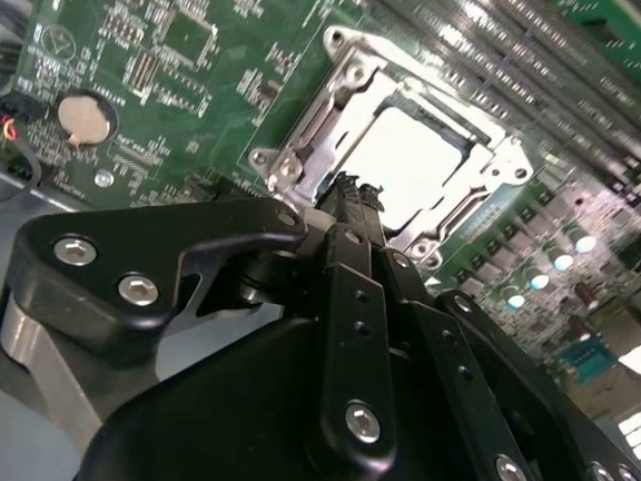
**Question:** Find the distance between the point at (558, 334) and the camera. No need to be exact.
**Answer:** The camera is 23cm from the point at (558, 334).

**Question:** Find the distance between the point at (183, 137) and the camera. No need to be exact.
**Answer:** The camera is 18cm from the point at (183, 137).

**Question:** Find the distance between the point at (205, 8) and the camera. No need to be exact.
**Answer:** The camera is 15cm from the point at (205, 8).

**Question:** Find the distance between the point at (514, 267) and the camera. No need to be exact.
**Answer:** The camera is 21cm from the point at (514, 267).

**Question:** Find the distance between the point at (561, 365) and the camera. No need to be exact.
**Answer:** The camera is 25cm from the point at (561, 365).

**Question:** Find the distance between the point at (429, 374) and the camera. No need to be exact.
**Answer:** The camera is 8cm from the point at (429, 374).

